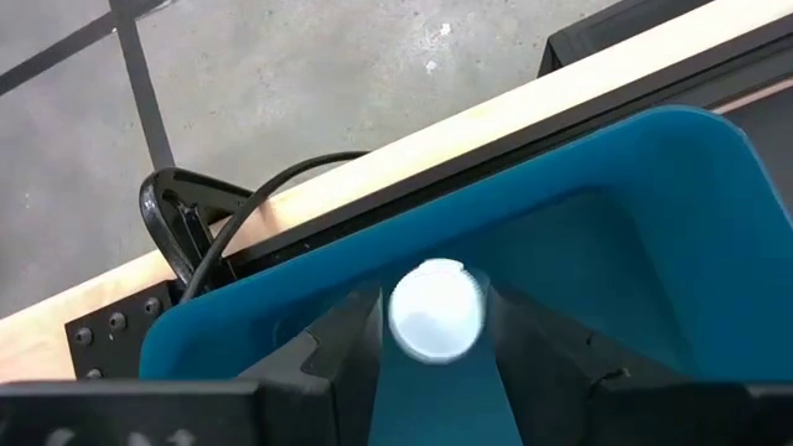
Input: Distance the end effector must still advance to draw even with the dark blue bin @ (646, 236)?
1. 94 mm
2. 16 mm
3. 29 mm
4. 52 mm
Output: 4.
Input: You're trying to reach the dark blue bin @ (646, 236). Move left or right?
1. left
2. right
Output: 2.
